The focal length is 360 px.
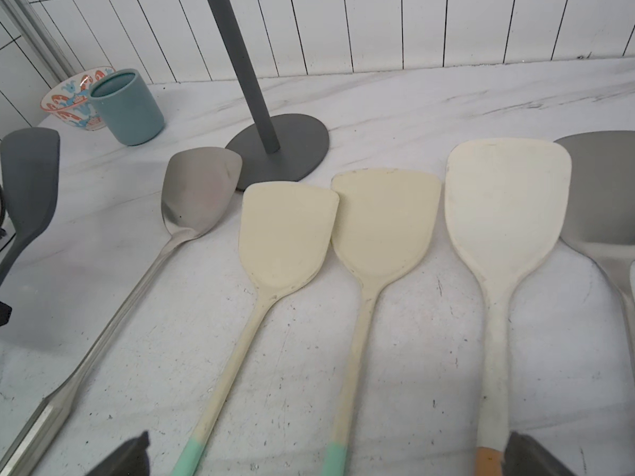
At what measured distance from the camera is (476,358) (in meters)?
0.240

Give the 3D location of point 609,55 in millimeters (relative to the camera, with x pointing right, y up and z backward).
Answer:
(358, 207, -435)

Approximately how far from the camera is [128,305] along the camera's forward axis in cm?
33.6

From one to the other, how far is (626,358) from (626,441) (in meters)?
0.049

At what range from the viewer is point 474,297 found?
26.9 centimetres

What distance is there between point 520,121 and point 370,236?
0.224 m

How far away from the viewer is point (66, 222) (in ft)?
1.496

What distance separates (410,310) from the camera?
0.901 feet

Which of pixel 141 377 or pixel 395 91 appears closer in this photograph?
pixel 141 377

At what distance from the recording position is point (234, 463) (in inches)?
9.26

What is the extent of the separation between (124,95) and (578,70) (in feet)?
1.842

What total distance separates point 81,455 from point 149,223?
0.227 m

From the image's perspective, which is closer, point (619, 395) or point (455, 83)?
point (619, 395)

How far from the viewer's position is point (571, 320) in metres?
0.241

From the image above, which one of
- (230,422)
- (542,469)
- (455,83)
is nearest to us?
(542,469)

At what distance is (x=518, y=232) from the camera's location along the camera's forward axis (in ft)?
0.893

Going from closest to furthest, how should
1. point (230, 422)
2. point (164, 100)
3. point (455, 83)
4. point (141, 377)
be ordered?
point (230, 422)
point (141, 377)
point (455, 83)
point (164, 100)

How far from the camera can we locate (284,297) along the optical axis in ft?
1.008

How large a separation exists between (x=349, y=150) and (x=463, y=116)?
135 millimetres

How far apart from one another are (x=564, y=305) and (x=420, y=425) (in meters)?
0.132

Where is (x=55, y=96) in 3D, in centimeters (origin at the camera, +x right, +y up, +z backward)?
(-42.1, 21.0, -59.3)

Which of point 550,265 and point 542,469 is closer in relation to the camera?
point 542,469

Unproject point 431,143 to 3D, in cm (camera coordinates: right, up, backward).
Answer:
(12.6, 9.7, -39.5)
